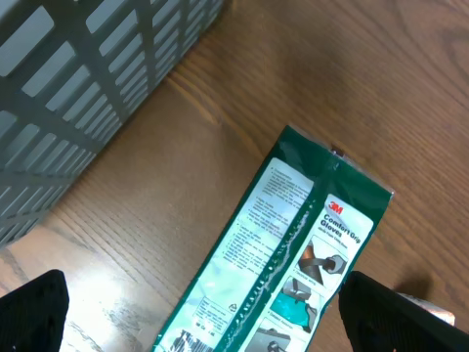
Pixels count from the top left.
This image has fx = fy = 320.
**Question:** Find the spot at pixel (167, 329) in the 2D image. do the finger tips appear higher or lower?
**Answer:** Higher

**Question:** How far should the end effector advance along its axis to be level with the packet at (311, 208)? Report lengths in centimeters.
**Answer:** ~21.3 cm

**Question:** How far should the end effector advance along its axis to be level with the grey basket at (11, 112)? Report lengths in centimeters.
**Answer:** ~5.1 cm

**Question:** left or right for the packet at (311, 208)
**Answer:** Right

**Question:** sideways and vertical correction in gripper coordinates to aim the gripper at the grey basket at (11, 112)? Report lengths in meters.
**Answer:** Left by 0.074 m; up by 0.040 m

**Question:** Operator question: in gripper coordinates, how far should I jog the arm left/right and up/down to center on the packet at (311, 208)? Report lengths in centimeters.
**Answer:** Right by 11.5 cm; down by 10.3 cm

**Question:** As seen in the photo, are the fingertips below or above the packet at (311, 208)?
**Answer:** Below

